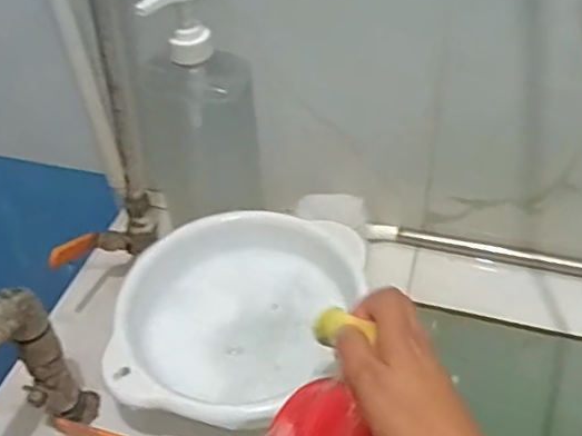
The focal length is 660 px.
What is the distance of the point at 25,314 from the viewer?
17.95 inches

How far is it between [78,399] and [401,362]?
12.21 inches

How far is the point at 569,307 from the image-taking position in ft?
1.98

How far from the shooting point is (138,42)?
1.938 ft

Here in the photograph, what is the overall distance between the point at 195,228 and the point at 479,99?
0.27 meters

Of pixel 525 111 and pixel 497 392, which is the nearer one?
pixel 525 111

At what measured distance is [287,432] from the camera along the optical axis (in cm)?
35.3

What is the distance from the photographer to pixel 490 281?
642 millimetres

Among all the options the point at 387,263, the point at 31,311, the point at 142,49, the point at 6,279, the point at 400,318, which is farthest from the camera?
the point at 6,279

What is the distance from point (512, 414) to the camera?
27.14 inches

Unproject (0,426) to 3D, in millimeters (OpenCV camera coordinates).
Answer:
(-239, 172, 560)

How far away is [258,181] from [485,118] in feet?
0.73

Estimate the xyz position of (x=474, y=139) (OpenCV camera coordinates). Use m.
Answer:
(0.165, -0.070, 0.587)

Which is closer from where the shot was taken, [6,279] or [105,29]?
[105,29]

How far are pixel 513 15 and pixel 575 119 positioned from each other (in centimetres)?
10.3

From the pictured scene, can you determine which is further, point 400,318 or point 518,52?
point 518,52

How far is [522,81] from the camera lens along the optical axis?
0.53m

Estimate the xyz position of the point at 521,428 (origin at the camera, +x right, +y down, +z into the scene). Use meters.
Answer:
(0.248, 0.226, 0.699)

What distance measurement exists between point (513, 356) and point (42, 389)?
434 mm

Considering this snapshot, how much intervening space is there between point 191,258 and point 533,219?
32.1cm

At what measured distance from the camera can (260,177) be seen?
649mm

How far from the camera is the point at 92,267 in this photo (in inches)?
26.58

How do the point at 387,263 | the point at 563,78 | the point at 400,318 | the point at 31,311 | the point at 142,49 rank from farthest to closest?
the point at 387,263 > the point at 142,49 > the point at 563,78 > the point at 31,311 > the point at 400,318
